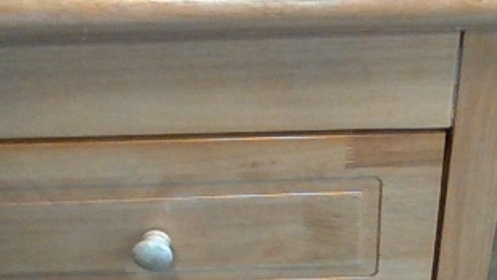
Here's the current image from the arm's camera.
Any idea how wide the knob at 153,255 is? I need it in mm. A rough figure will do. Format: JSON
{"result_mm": 25}
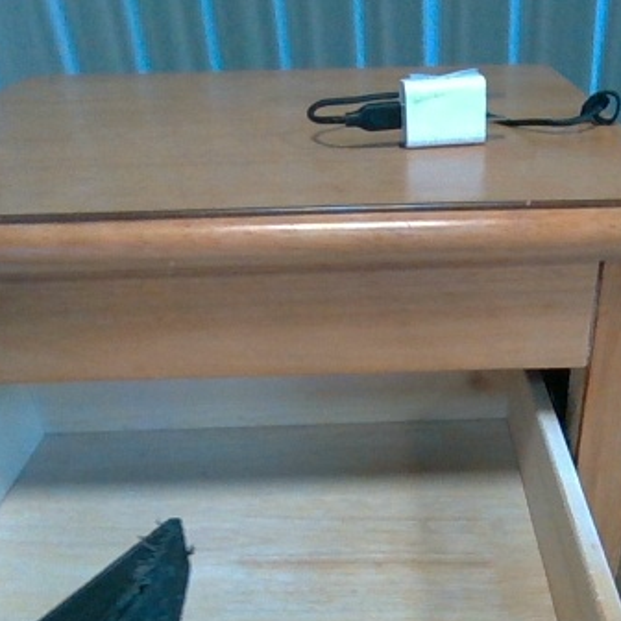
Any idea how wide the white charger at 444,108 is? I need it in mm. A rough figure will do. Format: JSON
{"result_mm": 48}
